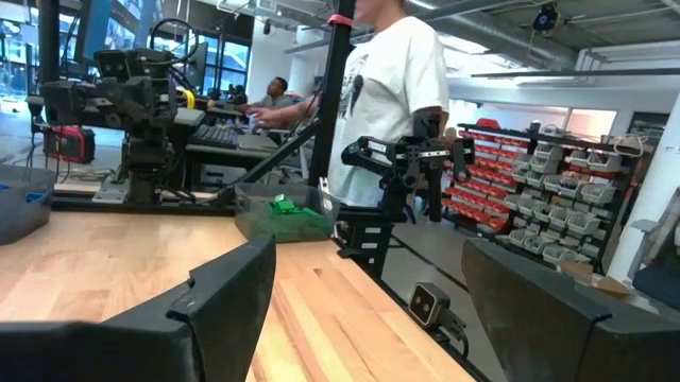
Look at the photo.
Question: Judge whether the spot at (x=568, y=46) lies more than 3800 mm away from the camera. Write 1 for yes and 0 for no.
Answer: 1

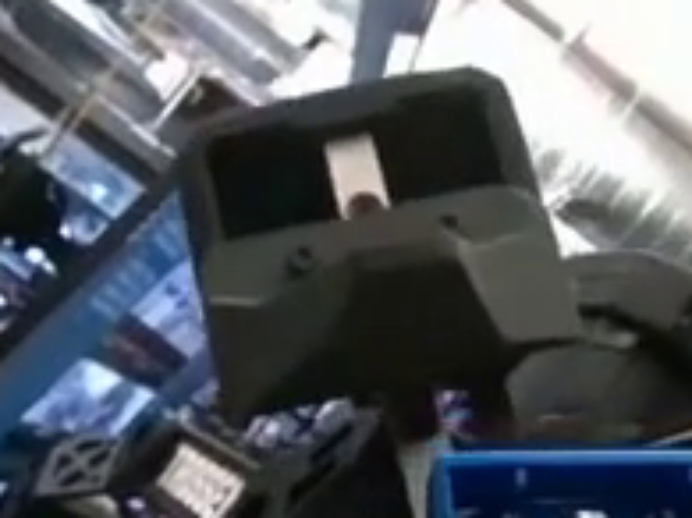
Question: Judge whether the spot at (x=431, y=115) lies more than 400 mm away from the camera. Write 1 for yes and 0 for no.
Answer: 0

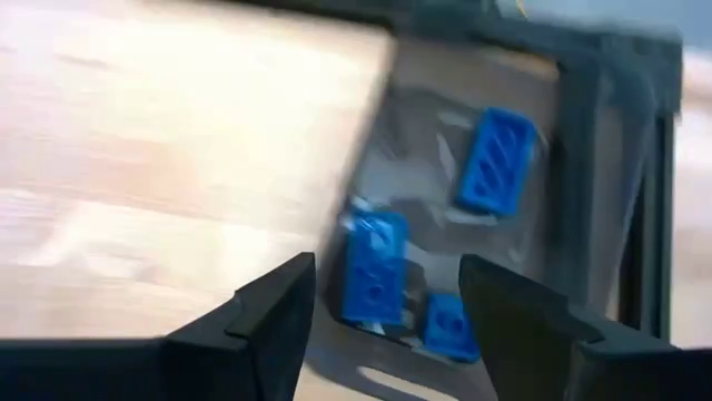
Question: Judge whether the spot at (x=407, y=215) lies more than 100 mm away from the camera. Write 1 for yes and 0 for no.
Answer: 1

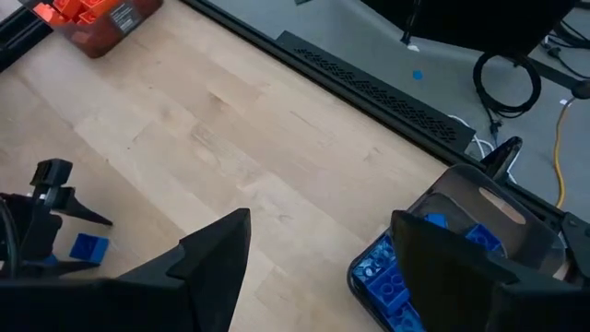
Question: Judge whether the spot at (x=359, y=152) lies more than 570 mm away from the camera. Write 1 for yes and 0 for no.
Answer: 0

